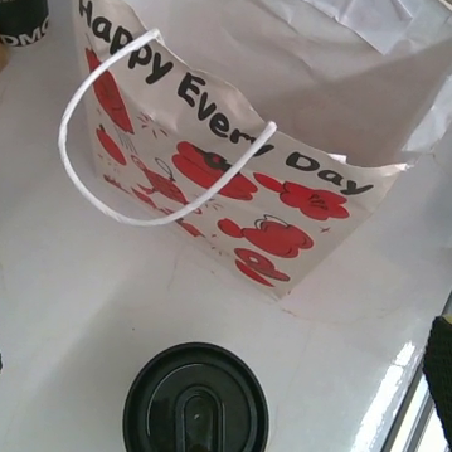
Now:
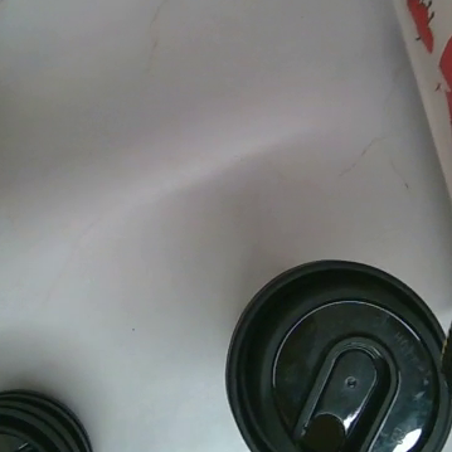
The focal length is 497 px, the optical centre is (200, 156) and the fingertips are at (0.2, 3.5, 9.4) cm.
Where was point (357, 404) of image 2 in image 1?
[208, 429]
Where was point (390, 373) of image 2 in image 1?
[217, 404]
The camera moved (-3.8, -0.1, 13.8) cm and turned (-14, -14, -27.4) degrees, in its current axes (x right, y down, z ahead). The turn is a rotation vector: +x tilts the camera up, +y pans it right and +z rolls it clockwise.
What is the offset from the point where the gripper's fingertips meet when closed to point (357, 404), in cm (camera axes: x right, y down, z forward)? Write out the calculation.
Same point in image 1: (208, 429)
Lens distortion: small
With the camera's turn undone = (208, 429) rotated by (14, 14, 27.4) degrees = (231, 295)
Shift in x = 231 − 357 = -126 px
Pixels from centre = 231 − 200 = 31 px
Depth = (focal length × move right − pixels from centre × move ahead) / shift = (497 × (-3.8) − 31 × 13.8) / (-126) = (-1888.6 − 427.8) / (-126) = -2316.4 / (-126) = 18.4 cm
Right of the camera = (x − centre x) × depth / focal length = (357 − 200) × 18.4 / 497 = 5.8 cm
Down from the camera = (y − centre y) × depth / focal length = (404 − 156) × 18.4 / 497 = 9.2 cm
Offset = (right, down, depth) − fingertips = (5.8, 9.2, 18.4) − (0.2, 3.5, 9.4) = (5.6, 5.7, 9.0) cm
Would closing now pinch that exact spot? no
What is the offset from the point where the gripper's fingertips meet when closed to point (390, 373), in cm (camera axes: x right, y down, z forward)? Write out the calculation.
Same point in image 1: (217, 404)
Lens distortion: small
With the camera's turn undone = (217, 404) rotated by (14, 14, 27.4) degrees = (249, 281)
Shift in x = 249 − 390 = -141 px
Pixels from centre = 249 − 200 = 49 px
Depth = (focal length × move right − pixels from centre × move ahead) / shift = (497 × (-3.8) − 49 × 13.8) / (-141) = (-1888.6 − 676.2) / (-141) = -2564.8 / (-141) = 18.2 cm
Right of the camera = (x − centre x) × depth / focal length = (390 − 200) × 18.2 / 497 = 7.0 cm
Down from the camera = (y − centre y) × depth / focal length = (373 − 156) × 18.2 / 497 = 7.9 cm
Offset = (right, down, depth) − fingertips = (7.0, 7.9, 18.2) − (0.2, 3.5, 9.4) = (6.8, 4.4, 8.8) cm
Would closing now pinch that exact spot? no
